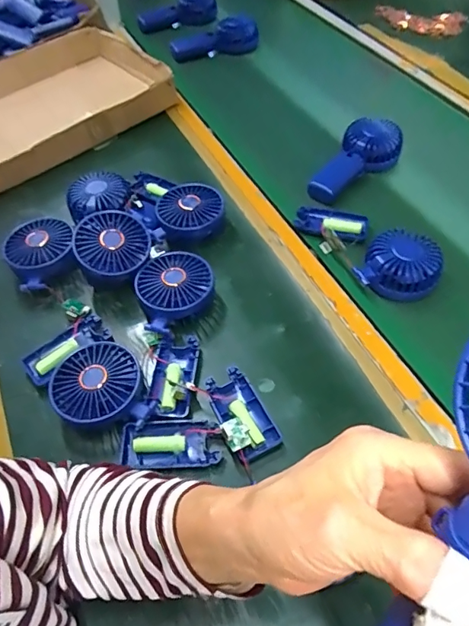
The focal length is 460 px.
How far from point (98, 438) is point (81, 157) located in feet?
1.574

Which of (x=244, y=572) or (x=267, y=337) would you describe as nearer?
(x=244, y=572)

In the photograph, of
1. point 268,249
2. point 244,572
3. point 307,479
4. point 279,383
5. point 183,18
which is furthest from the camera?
point 183,18

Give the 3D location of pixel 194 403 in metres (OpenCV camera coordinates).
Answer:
(-0.042, 0.094, 0.485)

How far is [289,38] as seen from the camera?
1.045m

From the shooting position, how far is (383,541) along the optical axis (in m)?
0.167

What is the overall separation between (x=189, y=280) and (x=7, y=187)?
1.205ft

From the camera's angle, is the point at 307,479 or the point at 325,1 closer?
the point at 307,479

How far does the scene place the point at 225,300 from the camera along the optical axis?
56.0cm

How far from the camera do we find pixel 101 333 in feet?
1.710

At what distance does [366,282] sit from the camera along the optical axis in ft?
1.768

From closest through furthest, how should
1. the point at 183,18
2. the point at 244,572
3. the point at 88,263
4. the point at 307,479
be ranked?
the point at 307,479, the point at 244,572, the point at 88,263, the point at 183,18

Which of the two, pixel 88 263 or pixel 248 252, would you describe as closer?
pixel 88 263

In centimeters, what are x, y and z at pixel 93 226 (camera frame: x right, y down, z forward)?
(-16.7, -10.2, 55.0)

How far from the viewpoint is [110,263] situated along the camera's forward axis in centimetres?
53.8

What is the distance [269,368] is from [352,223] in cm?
23.7

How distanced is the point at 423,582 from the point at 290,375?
1.064 ft

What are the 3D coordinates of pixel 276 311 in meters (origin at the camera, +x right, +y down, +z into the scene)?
(0.049, -0.001, 0.534)

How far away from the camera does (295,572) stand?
0.184 meters

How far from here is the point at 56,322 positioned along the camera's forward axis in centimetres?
54.2

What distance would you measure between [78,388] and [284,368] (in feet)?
0.681

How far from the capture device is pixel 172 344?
1.662 ft

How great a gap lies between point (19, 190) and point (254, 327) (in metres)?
0.446
